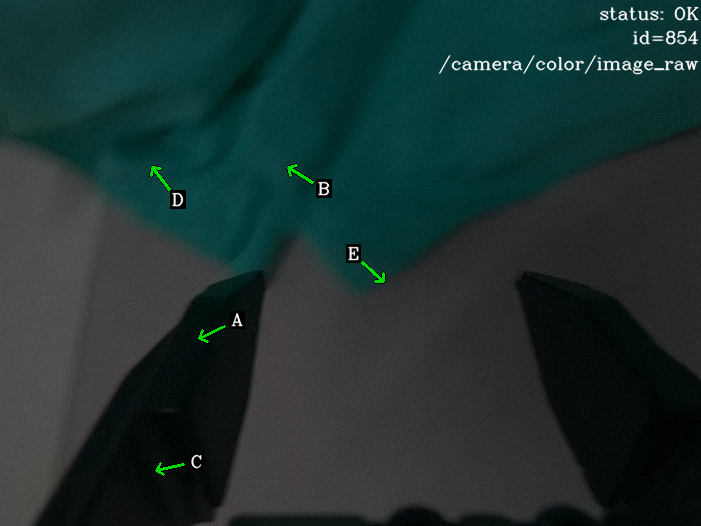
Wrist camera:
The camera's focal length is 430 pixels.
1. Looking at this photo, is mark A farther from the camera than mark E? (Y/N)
N
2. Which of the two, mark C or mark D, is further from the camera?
mark D
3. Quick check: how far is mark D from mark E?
0.118 meters
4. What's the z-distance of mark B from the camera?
0.150 meters
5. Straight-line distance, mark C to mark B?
0.109 meters
